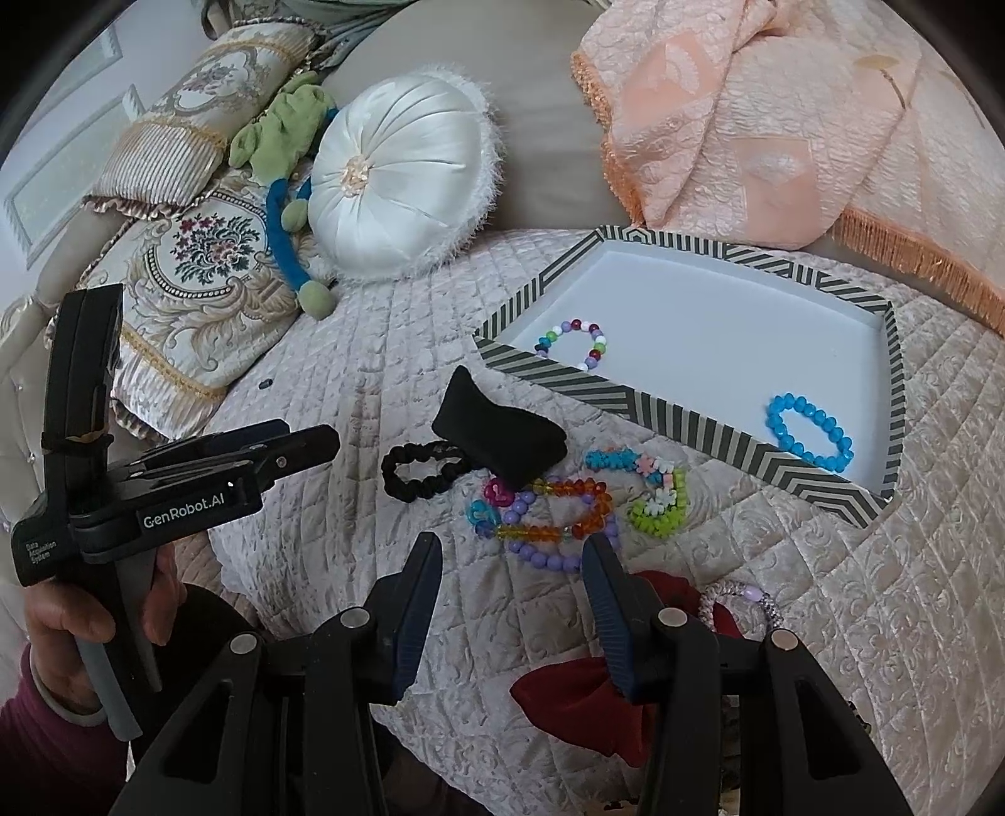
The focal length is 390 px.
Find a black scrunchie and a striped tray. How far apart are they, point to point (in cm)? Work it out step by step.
Black scrunchie: pixel (420, 488), depth ≈ 26.4 cm
Striped tray: pixel (804, 480), depth ≈ 17.4 cm
Difference in the image plane ≈ 23.1 cm
Depth difference = 26.4 − 17.4 = 9.0 cm
Total distance = √(difference in the image plane² + depth difference²) = √(23.1² + 9.0²) = 24.8 cm
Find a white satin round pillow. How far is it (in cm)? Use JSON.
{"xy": [406, 166], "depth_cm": 42.4}
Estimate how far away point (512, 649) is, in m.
0.191
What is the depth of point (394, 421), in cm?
34.0
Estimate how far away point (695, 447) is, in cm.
23.0
